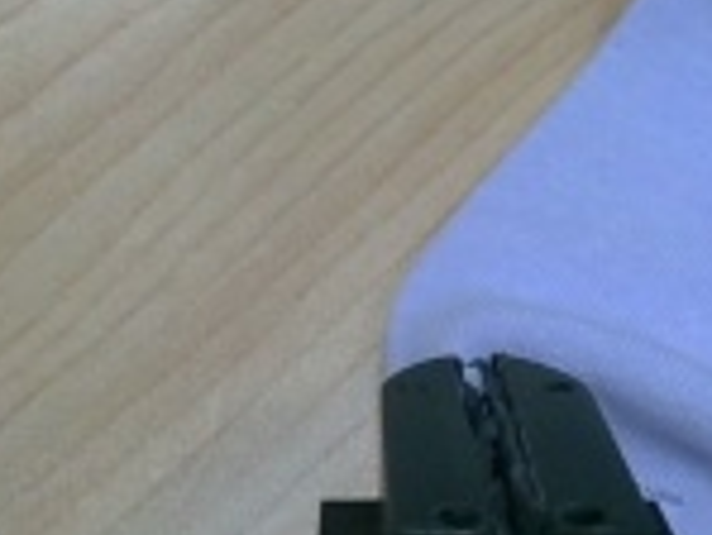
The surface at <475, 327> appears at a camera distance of 4 inches.
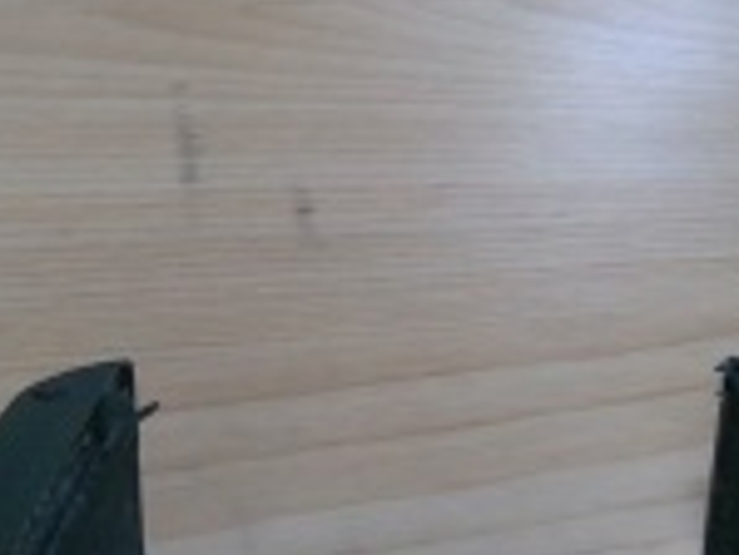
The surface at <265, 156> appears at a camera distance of 8 inches.
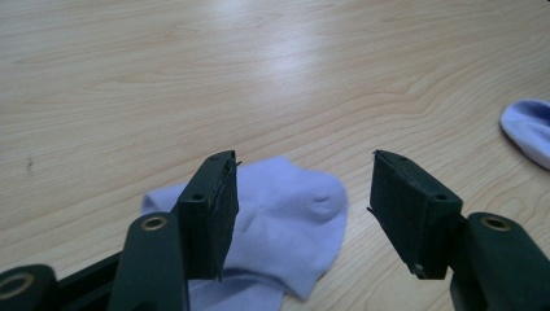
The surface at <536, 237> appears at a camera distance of 7 inches.
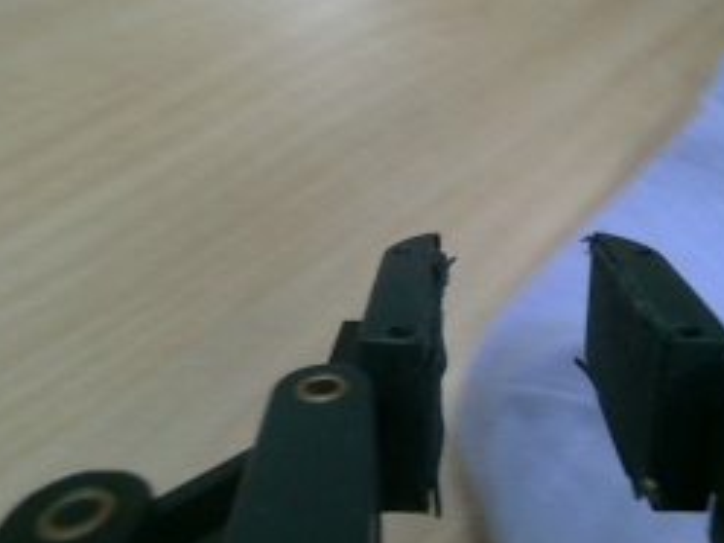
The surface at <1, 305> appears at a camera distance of 6 inches.
